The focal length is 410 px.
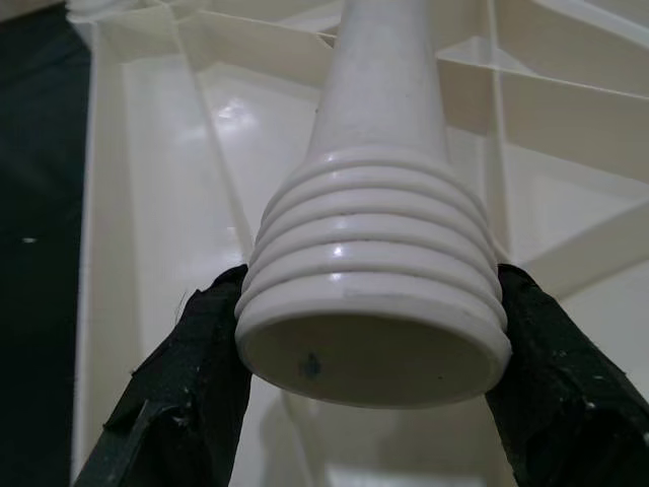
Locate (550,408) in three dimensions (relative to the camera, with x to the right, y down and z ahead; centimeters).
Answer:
(3.4, 2.6, 6.3)

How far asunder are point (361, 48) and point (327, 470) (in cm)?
11.3

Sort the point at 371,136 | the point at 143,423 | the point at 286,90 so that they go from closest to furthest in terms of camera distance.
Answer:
the point at 143,423
the point at 371,136
the point at 286,90

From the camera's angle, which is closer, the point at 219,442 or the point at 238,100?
the point at 219,442

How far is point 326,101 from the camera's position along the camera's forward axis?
105mm

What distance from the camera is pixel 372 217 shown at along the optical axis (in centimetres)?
6.7

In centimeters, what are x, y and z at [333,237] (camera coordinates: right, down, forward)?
(0.1, 0.0, 6.6)

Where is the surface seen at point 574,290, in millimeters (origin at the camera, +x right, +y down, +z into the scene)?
(78, 16, 128)

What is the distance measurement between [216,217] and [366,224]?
115 millimetres

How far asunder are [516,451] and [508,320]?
0.023 m

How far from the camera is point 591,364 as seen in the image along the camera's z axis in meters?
0.062

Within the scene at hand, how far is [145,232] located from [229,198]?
0.122ft

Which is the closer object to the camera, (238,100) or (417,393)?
(417,393)

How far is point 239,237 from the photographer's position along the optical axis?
6.28 inches

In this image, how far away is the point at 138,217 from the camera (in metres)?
0.175

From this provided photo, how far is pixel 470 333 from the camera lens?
0.063m

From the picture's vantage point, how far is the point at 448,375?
0.078m

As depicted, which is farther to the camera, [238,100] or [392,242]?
[238,100]

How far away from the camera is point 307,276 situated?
6.4 centimetres

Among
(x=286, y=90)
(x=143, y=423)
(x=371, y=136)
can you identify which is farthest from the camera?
(x=286, y=90)

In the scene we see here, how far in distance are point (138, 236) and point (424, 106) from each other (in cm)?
12.6

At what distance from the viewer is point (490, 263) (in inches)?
2.86
